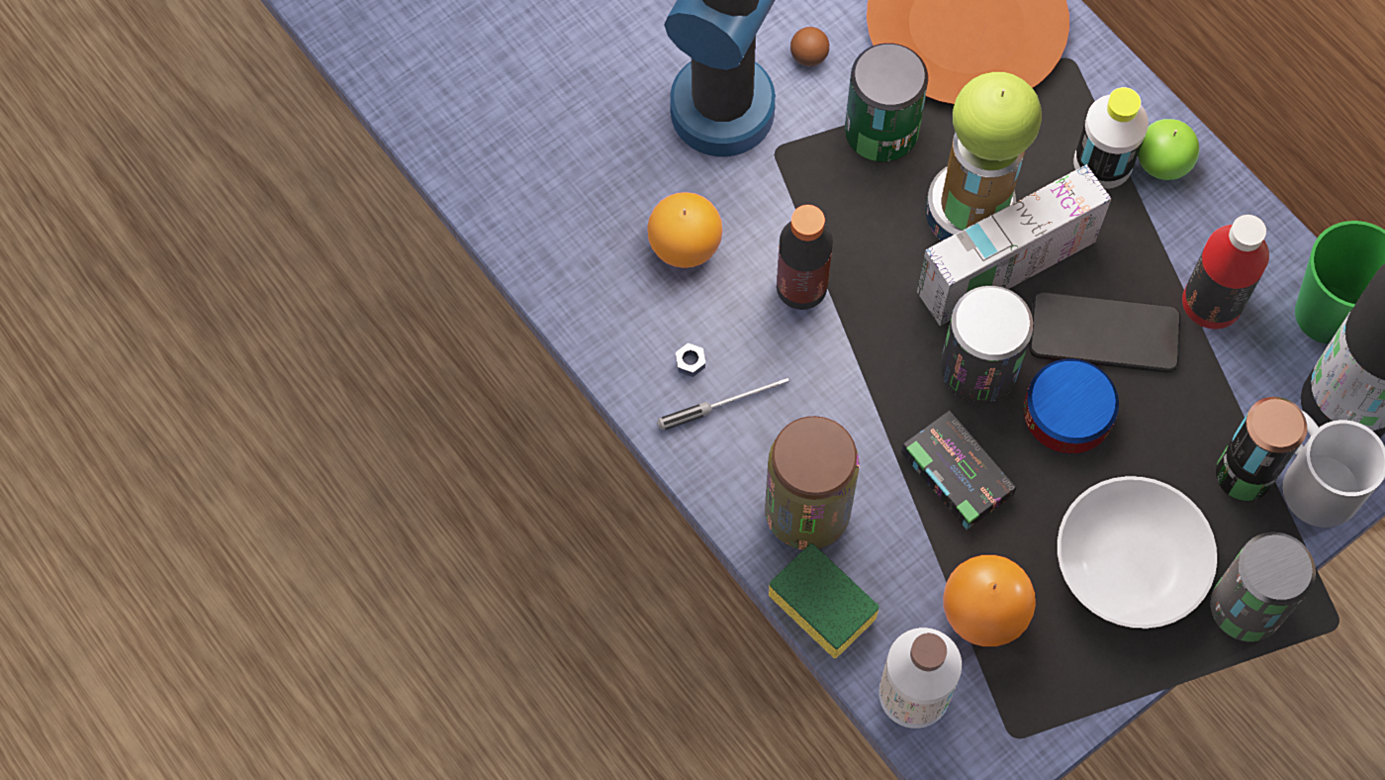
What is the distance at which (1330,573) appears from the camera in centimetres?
266.8

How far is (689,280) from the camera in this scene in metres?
2.105

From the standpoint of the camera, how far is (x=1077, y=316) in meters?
2.078

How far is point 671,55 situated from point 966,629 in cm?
67.3

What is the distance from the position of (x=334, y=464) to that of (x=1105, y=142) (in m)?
1.125

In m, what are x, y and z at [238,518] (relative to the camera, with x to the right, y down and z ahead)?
(-0.565, 0.160, 2.706)

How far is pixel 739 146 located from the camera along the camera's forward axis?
2.137 metres

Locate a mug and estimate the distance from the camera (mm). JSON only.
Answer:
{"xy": [1334, 472], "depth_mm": 2020}

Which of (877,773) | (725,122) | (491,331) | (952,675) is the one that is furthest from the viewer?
(491,331)

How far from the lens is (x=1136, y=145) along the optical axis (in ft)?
6.784

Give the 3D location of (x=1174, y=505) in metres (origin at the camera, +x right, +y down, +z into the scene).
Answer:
(0.442, 0.106, 1.988)

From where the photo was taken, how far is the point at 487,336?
2798mm

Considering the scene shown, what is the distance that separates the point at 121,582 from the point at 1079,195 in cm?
131.4

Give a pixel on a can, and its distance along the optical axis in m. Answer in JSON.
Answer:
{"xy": [1261, 448], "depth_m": 1.897}

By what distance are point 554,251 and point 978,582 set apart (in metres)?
0.534

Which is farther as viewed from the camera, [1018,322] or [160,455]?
[160,455]

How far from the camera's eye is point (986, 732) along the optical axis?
6.342 feet

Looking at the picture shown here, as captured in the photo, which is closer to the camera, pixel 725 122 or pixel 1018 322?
pixel 1018 322

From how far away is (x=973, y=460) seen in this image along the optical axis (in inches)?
79.00
